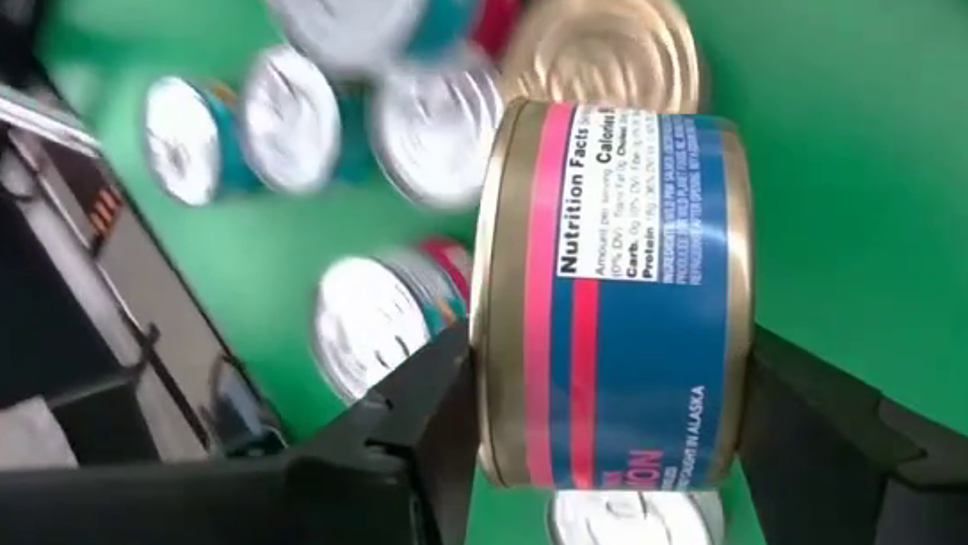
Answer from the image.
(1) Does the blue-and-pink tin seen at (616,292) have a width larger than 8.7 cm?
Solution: nope
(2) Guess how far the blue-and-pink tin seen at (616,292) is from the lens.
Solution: roughly 8.9 cm
